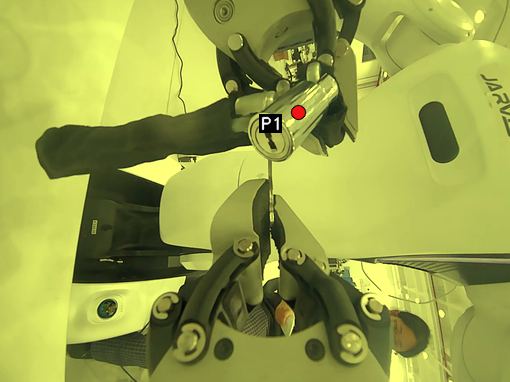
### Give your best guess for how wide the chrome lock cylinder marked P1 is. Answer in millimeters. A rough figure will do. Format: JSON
{"estimate_mm": 18}

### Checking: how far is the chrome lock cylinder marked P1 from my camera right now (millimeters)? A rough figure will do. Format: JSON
{"estimate_mm": 77}

